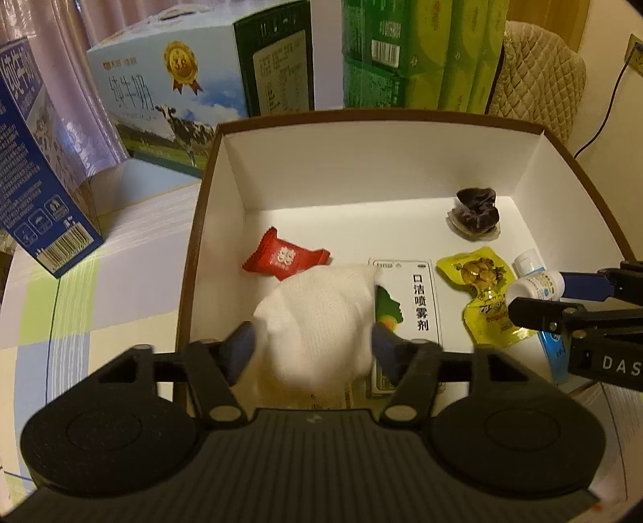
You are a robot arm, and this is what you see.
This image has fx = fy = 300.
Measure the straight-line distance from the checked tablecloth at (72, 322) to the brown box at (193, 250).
~23.3 cm.

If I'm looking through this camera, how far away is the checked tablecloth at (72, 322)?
~24.8 cm.

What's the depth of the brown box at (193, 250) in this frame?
~16.2 cm.

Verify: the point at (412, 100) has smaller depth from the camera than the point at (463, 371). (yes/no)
No.

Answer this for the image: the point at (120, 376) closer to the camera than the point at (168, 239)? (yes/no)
Yes.

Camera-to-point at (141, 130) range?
~32.6 cm.

